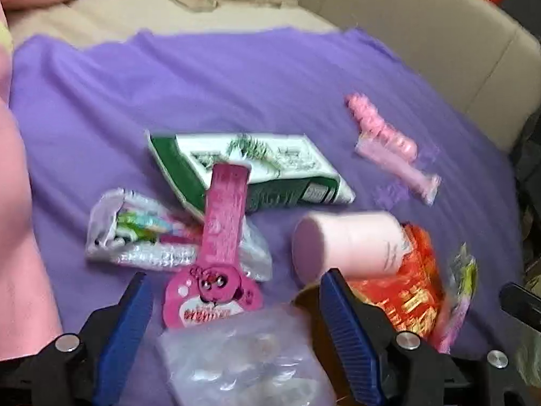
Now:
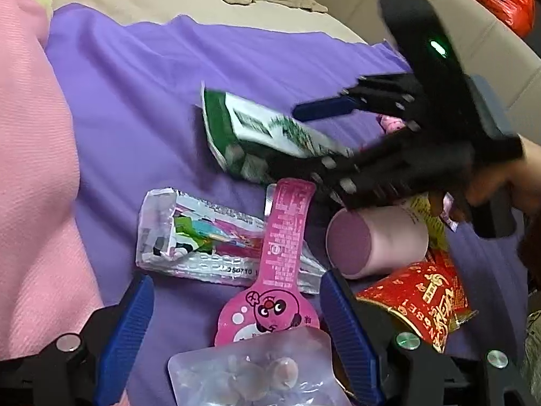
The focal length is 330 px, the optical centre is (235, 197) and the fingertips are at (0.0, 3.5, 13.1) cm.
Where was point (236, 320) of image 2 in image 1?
[182, 293]
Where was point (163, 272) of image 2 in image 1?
[109, 261]
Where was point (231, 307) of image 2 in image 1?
[176, 281]
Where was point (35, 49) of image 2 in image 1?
out of view
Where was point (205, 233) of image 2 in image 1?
[147, 226]
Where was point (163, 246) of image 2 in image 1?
[103, 238]
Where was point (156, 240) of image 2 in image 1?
[98, 234]
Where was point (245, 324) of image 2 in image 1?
[189, 296]
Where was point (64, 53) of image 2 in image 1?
[27, 83]
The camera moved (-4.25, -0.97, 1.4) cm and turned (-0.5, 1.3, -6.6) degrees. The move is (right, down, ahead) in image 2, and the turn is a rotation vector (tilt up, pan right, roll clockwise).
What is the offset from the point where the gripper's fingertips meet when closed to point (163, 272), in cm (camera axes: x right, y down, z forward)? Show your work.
Same point in image 1: (109, 261)
Lens distortion: too large to triangulate
Estimated depth ≈ 15.6 cm
Right of the camera ≈ -3.5 cm
Down from the camera ≈ 3.7 cm
From the fingertips = (right, down, depth) − fingertips = (-3.5, 3.7, 15.6) − (0.0, 3.5, 13.1) = (-3.5, 0.2, 2.5) cm
Between the fingers? no
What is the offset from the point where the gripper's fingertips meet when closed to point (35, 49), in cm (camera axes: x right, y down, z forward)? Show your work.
Same point in image 1: out of view, so can't triangulate
Estimated depth ≈ 12.4 cm
Right of the camera ≈ -9.5 cm
Down from the camera ≈ -7.1 cm
From the fingertips = (right, down, depth) − fingertips = (-9.5, -7.1, 12.4) − (0.0, 3.5, 13.1) = (-9.5, -10.6, -0.7) cm
Between the fingers? no
